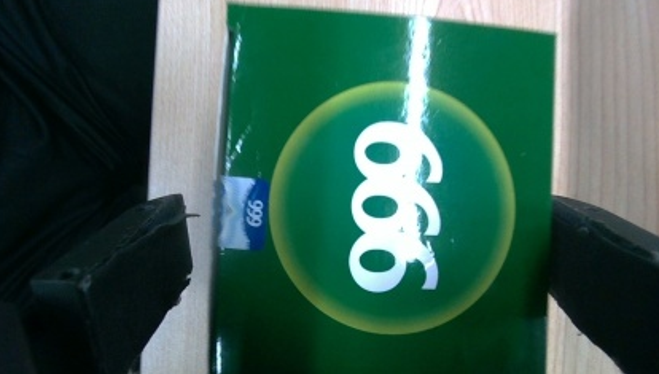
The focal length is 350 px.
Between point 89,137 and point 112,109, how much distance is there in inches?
1.04

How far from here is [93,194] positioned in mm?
257

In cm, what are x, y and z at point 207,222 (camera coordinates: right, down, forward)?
(-5.1, 1.5, 14.4)

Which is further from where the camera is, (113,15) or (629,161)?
(113,15)

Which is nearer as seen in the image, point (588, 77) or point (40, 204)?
point (588, 77)

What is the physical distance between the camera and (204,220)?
144 millimetres

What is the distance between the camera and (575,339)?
0.512ft

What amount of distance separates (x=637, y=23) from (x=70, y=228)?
360mm

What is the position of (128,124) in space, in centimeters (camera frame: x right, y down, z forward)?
(-15.4, -4.8, 26.4)

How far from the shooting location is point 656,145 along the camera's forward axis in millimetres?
161

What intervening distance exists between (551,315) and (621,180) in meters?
0.07

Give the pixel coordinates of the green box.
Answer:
(384, 193)

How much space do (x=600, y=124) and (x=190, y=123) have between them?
0.18m

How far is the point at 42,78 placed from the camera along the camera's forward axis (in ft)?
0.77

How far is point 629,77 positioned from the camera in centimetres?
16.1

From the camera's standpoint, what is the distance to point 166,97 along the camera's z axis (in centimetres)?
14.3

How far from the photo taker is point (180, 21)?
14.5 cm

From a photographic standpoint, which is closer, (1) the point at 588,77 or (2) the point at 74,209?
(1) the point at 588,77
